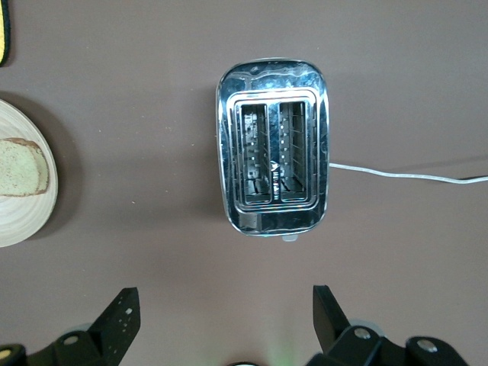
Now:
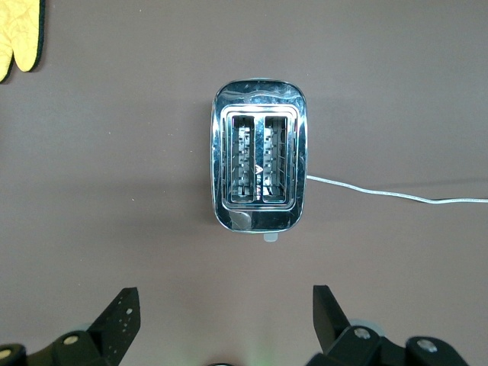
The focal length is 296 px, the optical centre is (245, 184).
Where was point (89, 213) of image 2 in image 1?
[87, 220]
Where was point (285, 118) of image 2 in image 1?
[301, 103]
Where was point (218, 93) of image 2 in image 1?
[222, 79]
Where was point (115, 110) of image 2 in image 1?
[103, 105]
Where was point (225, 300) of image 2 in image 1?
[241, 299]
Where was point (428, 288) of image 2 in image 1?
[456, 272]
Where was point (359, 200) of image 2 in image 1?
[380, 185]
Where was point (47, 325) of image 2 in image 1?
[56, 339]
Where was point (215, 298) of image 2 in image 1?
[231, 299]
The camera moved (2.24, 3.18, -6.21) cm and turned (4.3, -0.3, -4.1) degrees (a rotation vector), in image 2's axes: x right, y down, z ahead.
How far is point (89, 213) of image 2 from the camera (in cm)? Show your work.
In image 1: (87, 220)
Lens distortion: small
Without the rotation = (87, 220) rotated by (-4.3, 0.3, 4.1) degrees = (84, 231)
Disparity in y = 231 - 213 = 18 px
Pixels from centre = 231 - 184 = 47 px
Depth = (focal length · move down - pixels from centre · move ahead) / disparity = (296 · 3.18 - 47 · (-6.21)) / 18 = (941.28 - (-291.87)) / 18 = 1233.15 / 18 = 68.5 cm
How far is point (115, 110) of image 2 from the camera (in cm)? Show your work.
In image 1: (103, 105)
Lens distortion: small
Without the rotation = (103, 105) rotated by (-4.3, 0.3, 4.1) degrees = (113, 119)
Disparity in y = 119 - 110 = 9 px, too small to triangulate
Depth by eye ≈ 63.6 cm
